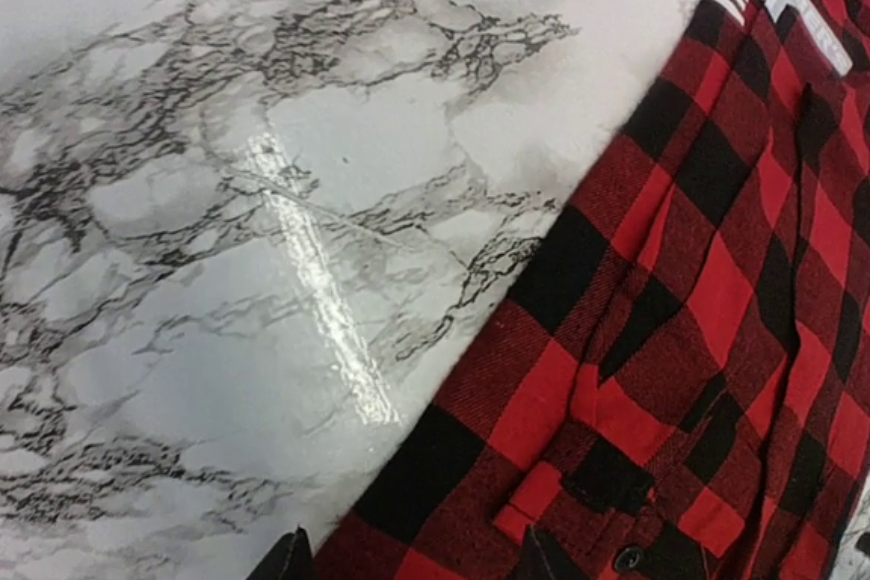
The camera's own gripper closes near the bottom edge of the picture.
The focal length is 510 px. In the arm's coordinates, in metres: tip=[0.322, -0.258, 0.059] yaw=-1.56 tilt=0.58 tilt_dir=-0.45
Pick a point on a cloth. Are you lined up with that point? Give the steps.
Cloth: at (665, 404)
Spot straight below the gripper: (370, 490)
Gap right in the image ≈ 0.101 m
Gap up in the image ≈ 0.018 m
Image right, in the arm's axes = (cos(yaw), sin(yaw)) = (cos(-1.56), sin(-1.56)) = (0.011, -1.000)
Image up, in the arm's axes = (-sin(yaw), cos(yaw)) = (1.000, 0.011)
Move = gap right × image right + gap up × image up = 0.101 × (0.011, -1.000) + 0.018 × (1.000, 0.011) = (0.019, -0.101) m
Goal = tip + move = (0.322, -0.258) + (0.019, -0.101) = (0.341, -0.359) m
Length of the move = √(0.019² + (-0.101)²) = 0.103 m
Lined up (within 0.02 m)? 0.103 ≥ 0.02, so no
